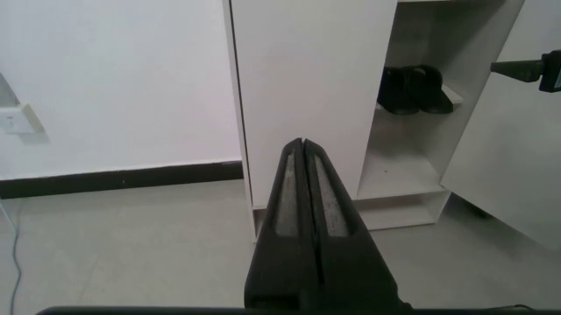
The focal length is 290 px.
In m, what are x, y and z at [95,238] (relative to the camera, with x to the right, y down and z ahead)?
(-0.538, 0.228, 0.838)

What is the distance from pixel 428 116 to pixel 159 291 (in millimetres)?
890

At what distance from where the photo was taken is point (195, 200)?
933 millimetres

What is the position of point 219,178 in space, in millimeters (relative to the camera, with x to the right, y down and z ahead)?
(-201, 58, 995)

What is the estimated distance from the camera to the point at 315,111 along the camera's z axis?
1.878ft

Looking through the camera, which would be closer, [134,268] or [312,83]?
[312,83]

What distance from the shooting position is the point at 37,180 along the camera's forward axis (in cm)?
91.7

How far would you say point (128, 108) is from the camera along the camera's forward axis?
826mm

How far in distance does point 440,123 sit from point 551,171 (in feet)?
0.92

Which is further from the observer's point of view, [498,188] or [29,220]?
[29,220]

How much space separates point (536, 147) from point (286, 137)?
0.51 metres

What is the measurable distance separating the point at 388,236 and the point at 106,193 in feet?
3.02

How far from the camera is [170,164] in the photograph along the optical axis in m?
0.96

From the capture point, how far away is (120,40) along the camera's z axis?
72.5cm

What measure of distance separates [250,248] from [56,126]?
26.45 inches

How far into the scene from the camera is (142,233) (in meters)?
0.85

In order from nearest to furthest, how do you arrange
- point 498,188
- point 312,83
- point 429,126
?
point 312,83 < point 498,188 < point 429,126

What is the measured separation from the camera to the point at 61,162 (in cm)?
90.4

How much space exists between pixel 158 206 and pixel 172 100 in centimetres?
34.5

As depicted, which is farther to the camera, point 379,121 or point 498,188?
point 379,121

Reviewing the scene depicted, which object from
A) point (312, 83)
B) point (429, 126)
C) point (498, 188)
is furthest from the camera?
point (429, 126)

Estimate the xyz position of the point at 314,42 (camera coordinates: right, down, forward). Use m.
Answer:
(0.064, -0.206, 0.490)

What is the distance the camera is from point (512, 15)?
543mm
